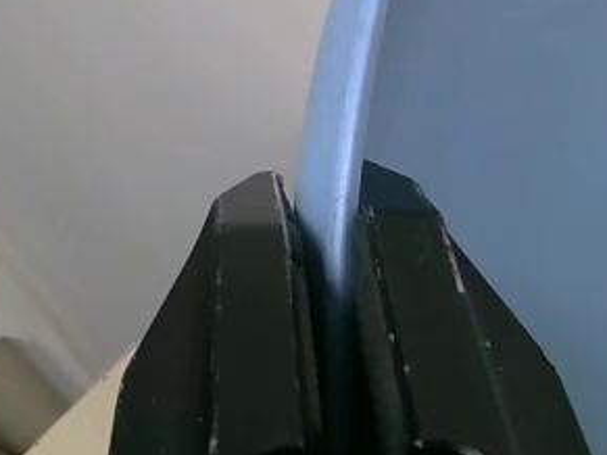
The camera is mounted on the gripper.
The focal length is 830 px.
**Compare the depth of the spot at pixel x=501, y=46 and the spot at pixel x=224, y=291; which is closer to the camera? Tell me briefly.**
The closer one is the spot at pixel x=224, y=291.

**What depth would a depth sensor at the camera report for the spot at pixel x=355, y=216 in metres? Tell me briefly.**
Roughly 0.078 metres from the viewpoint.

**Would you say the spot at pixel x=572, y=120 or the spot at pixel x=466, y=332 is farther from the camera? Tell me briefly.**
The spot at pixel x=572, y=120 is further.

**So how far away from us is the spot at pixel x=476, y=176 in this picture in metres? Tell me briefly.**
Estimated at 0.132 metres.

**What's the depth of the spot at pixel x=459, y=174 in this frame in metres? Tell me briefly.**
Roughly 0.128 metres from the viewpoint.

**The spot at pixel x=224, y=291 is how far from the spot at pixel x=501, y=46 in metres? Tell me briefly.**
0.086 metres

